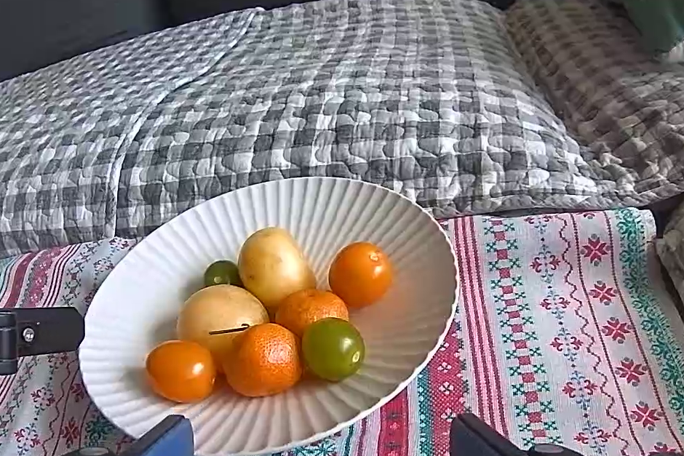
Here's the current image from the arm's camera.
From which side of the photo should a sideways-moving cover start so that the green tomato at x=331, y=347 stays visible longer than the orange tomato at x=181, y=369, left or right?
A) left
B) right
A
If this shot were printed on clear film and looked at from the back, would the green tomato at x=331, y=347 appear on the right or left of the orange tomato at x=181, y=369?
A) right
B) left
B
